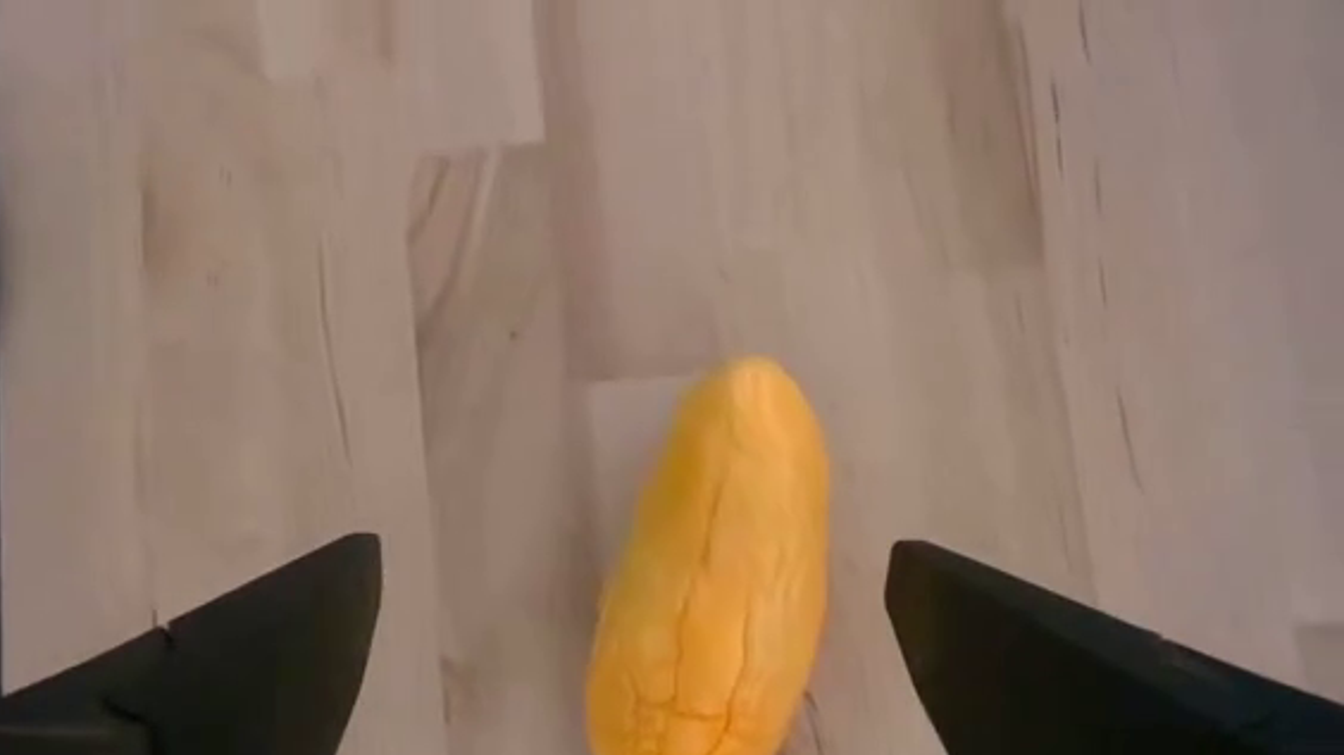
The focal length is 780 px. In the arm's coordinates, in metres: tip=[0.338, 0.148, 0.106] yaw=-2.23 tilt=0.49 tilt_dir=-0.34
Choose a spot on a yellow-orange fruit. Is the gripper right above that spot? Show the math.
Yellow-orange fruit: at (708, 594)
Where the gripper would land: (671, 547)
Offset right in the image ≈ 0.008 m
Offset up in the image ≈ -0.010 m
Image right, in the arm's axes = (cos(yaw), sin(yaw)) = (cos(-2.23), sin(-2.23)) = (-0.612, -0.790)
Image up, in the arm's axes = (-sin(yaw), cos(yaw)) = (0.790, -0.612)
Move = offset right × image right + offset up × image up = 0.008 × (-0.612, -0.790) + (-0.010) × (0.790, -0.612) = (-0.013, 0.000) m
Target = tip + move = (0.338, 0.148) + (-0.013, 0.000) = (0.325, 0.148) m
Distance to move = √((-0.013)² + 0.000²) = 0.013 m
Lined up (within 0.02 m)? 0.013 < 0.02, so yes
